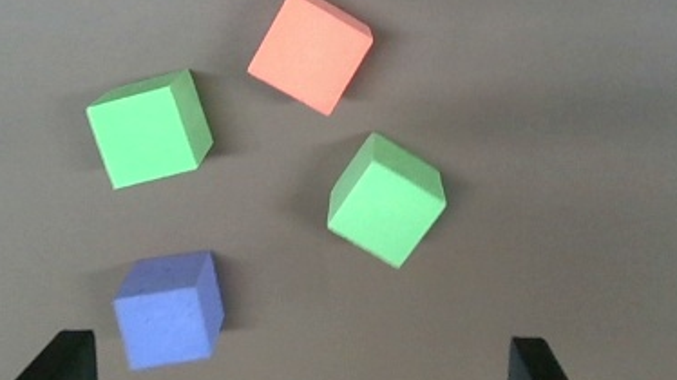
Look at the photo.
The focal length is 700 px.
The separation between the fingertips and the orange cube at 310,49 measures 30.4 cm.
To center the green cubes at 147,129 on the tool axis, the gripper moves 12.1 cm left and 2.2 cm up.
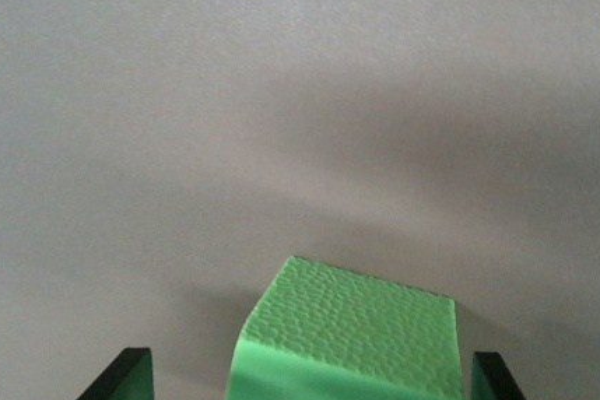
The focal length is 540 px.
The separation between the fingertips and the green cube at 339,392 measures 4.2 cm.
